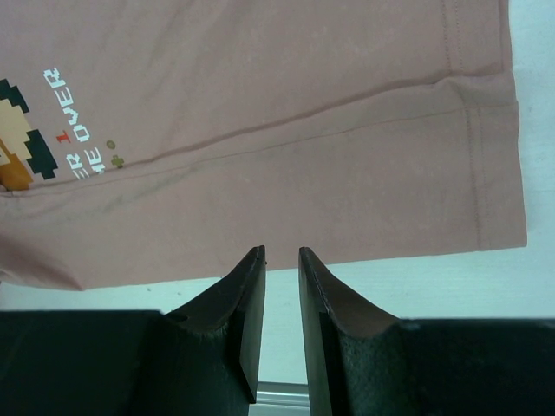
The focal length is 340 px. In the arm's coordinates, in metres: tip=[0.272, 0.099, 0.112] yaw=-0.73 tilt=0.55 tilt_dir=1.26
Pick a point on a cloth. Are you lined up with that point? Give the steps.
Cloth: pixel (179, 134)
Spot straight below the gripper: (317, 187)
Offset right in the image ≈ -0.102 m
Offset up in the image ≈ 0.033 m
Image right, in the arm's axes = (cos(yaw), sin(yaw)) = (cos(-0.73), sin(-0.73)) = (0.745, -0.667)
Image up, in the arm's axes = (-sin(yaw), cos(yaw)) = (0.667, 0.745)
Move = offset right × image right + offset up × image up = -0.102 × (0.745, -0.667) + 0.033 × (0.667, 0.745) = (-0.054, 0.093) m
Goal = tip + move = (0.272, 0.099) + (-0.054, 0.093) = (0.218, 0.192) m
Length of the move = √((-0.054)² + 0.093²) = 0.108 m
Lined up (within 0.02 m)? 0.108 ≥ 0.02, so no
